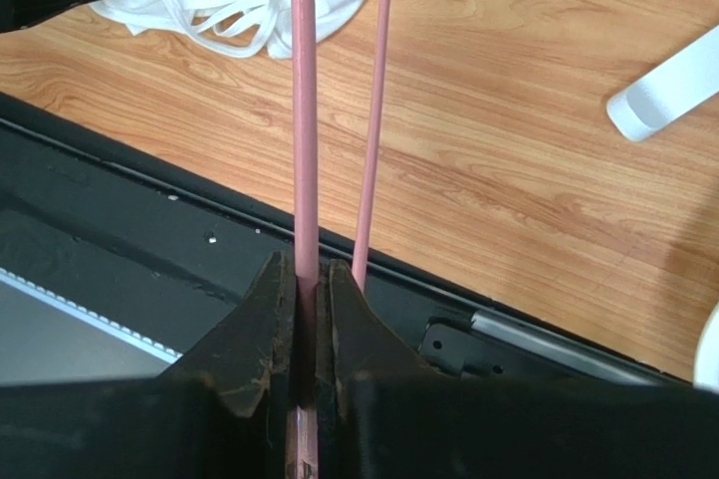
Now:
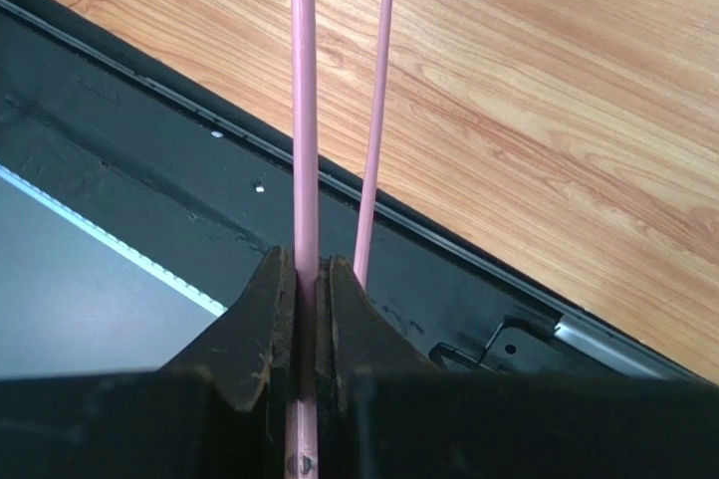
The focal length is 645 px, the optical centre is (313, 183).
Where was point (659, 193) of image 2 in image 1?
[528, 188]
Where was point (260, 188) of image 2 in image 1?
[212, 239]
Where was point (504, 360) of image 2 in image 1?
[433, 356]
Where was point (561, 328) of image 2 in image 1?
[476, 319]
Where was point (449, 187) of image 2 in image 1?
[368, 211]
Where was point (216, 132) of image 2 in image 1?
[172, 196]
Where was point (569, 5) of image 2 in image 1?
[434, 53]
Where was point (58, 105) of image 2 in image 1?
[33, 193]
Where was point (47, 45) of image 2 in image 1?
[24, 142]
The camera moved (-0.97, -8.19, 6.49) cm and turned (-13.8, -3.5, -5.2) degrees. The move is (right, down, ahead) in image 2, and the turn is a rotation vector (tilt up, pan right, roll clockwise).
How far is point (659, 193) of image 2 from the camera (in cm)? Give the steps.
In image 1: (528, 188)
Lens distortion: small
Without the rotation = (528, 188) rotated by (13.8, 3.5, 5.2) degrees = (585, 51)
Shift in y = 51 - 193 = -142 px
Pixels from centre = 51 - 183 = -132 px
Depth = (focal length * move down - pixels from centre * move ahead) / shift = (645 * (-8.19) - (-132) * 6.49) / (-142) = (-5282.55 - (-856.68)) / (-142) = -4425.87 / (-142) = 31.2 cm
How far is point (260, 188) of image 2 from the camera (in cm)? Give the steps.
In image 1: (212, 239)
Lens distortion: small
Without the rotation = (212, 239) rotated by (13.8, 3.5, 5.2) degrees = (254, 75)
Shift in y = 75 - 188 = -113 px
Pixels from centre = 75 - 183 = -108 px
Depth = (focal length * move down - pixels from centre * move ahead) / shift = (645 * (-8.19) - (-108) * 6.49) / (-113) = (-5282.55 - (-700.92)) / (-113) = -4581.63 / (-113) = 40.5 cm
